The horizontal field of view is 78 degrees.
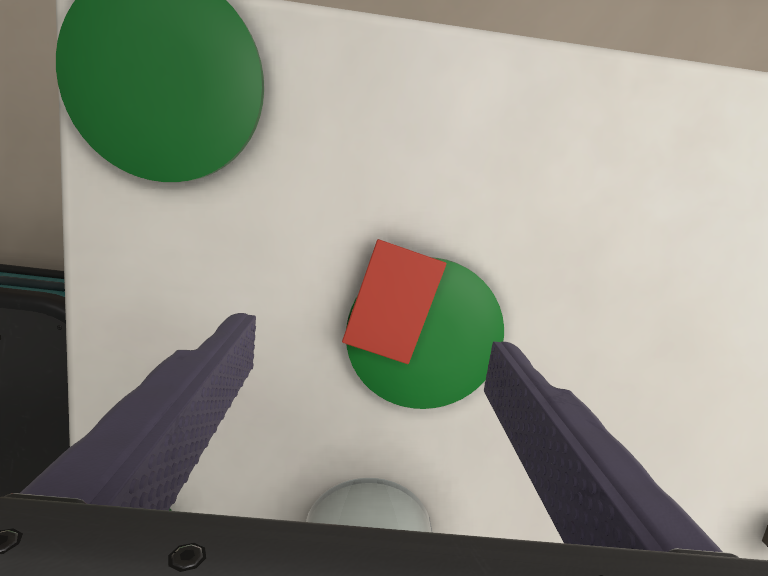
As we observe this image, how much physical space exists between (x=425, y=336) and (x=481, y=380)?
5.4cm

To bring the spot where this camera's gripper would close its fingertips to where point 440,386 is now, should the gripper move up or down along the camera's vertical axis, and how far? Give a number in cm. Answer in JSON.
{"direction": "down", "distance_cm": 4.0}

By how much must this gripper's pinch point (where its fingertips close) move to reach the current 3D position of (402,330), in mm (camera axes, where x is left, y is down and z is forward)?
(-17, 0, 113)

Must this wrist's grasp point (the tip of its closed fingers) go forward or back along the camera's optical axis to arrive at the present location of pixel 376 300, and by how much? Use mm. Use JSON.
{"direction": "forward", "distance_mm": 109}

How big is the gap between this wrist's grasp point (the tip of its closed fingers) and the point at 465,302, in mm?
130

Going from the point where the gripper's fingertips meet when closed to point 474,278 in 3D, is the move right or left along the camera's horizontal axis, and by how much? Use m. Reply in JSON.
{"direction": "right", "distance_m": 0.065}

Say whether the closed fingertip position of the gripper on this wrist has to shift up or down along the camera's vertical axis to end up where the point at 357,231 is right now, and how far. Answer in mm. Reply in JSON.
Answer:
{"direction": "up", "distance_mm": 66}

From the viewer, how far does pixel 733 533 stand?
1.271ft

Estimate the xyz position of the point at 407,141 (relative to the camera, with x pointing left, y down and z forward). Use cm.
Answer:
(-1.5, -9.4, 30.7)

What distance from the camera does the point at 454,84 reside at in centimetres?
30.0

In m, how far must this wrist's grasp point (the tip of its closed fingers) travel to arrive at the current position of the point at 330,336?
0.135

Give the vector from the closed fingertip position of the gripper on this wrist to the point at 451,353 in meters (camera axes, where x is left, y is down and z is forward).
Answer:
(-0.051, 0.016, 0.121)

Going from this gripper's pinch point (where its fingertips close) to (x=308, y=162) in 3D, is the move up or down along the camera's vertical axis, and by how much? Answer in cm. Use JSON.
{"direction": "up", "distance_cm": 11.0}

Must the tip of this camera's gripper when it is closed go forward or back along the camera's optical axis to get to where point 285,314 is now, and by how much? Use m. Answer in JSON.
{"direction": "forward", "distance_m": 0.126}

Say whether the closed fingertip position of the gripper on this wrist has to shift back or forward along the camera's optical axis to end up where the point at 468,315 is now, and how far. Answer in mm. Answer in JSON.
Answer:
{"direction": "forward", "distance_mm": 116}

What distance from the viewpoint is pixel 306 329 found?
0.335 meters

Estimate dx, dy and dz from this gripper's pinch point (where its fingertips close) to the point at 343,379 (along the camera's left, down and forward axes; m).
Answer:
(0.024, 0.038, 0.138)

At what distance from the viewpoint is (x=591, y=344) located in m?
0.344

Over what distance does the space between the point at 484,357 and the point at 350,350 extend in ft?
0.304

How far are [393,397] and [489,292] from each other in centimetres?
10.0
